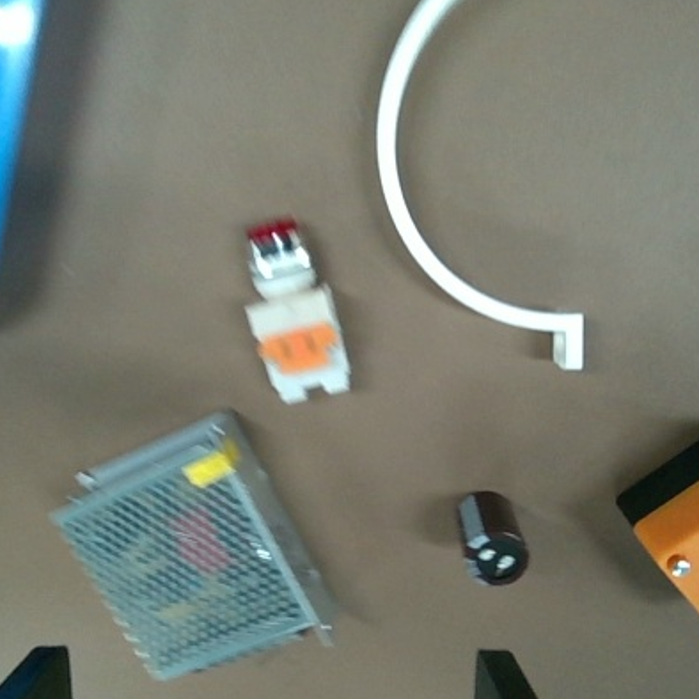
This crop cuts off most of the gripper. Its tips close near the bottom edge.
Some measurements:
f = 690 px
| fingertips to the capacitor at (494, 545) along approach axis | 152 mm. |
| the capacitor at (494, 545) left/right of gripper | Right. |
